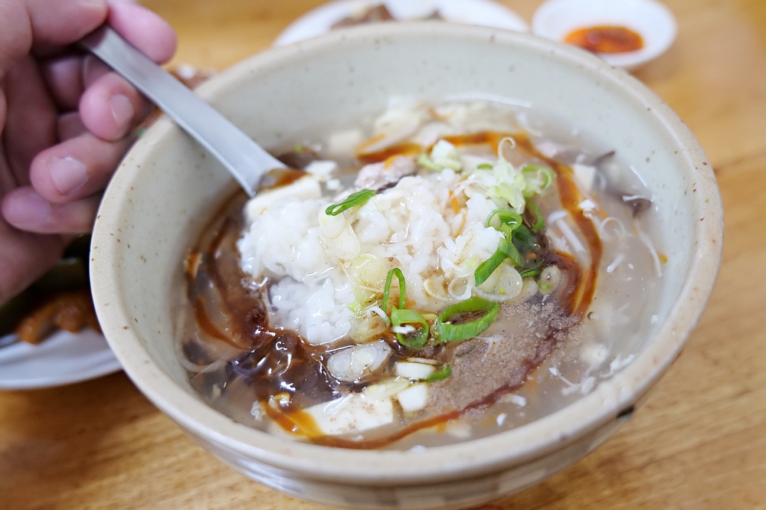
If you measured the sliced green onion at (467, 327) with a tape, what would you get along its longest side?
The physical length of the sliced green onion at (467, 327) comes to roughly 17 mm.
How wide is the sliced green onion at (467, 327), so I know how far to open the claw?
The estimated width of the sliced green onion at (467, 327) is 9 mm.
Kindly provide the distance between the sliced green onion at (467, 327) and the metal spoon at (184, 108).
Taking depth into account, the sliced green onion at (467, 327) and the metal spoon at (184, 108) are 103 mm apart.
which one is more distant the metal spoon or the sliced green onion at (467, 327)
Comparing how far the metal spoon and the sliced green onion at (467, 327) are from the camera, the farther is the metal spoon.
